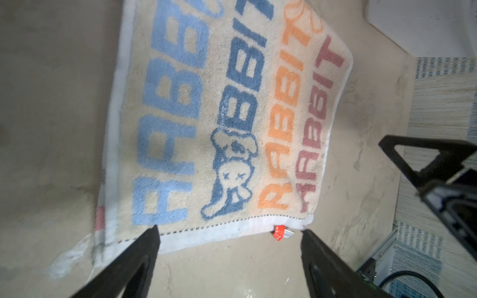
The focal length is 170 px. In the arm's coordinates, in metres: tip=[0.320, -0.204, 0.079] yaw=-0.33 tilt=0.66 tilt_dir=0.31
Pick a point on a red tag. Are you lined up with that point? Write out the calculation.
Red tag: at (279, 233)
Where the gripper would land if lowered straight down: (190, 199)
Offset right in the image ~ 0.120 m
Offset up in the image ~ -0.071 m
Image right, in the arm's axes = (cos(yaw), sin(yaw)) = (cos(-0.33), sin(-0.33)) = (0.946, -0.324)
Image up, in the arm's axes = (-sin(yaw), cos(yaw)) = (0.324, 0.946)
Move = offset right * image right + offset up * image up = 0.120 * (0.946, -0.324) + (-0.071) * (0.324, 0.946) = (0.091, -0.106) m
Goal = tip + move = (0.320, -0.204) + (0.091, -0.106) = (0.411, -0.310) m
Distance to move = sqrt(0.091**2 + (-0.106)**2) = 0.140 m
Lined up (within 0.02 m)? 0.140 >= 0.02, so no
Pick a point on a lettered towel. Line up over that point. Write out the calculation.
Lettered towel: at (231, 75)
Where the gripper would land if lowered straight down: (190, 199)
Offset right in the image ~ 0.039 m
Offset up in the image ~ 0.104 m
Image right, in the arm's axes = (cos(yaw), sin(yaw)) = (cos(-0.33), sin(-0.33)) = (0.946, -0.324)
Image up, in the arm's axes = (-sin(yaw), cos(yaw)) = (0.324, 0.946)
Move = offset right * image right + offset up * image up = 0.039 * (0.946, -0.324) + 0.104 * (0.324, 0.946) = (0.071, 0.086) m
Goal = tip + move = (0.320, -0.204) + (0.071, 0.086) = (0.391, -0.118) m
Distance to move = sqrt(0.071**2 + 0.086**2) = 0.112 m
Lined up to begin with (within 0.02 m)? 0.112 >= 0.02, so no
